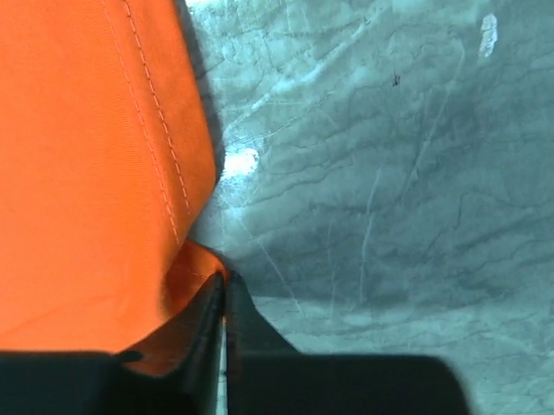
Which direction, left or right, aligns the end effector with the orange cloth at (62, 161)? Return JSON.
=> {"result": "left"}
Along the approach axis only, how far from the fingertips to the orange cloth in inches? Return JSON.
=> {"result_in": 1.1}
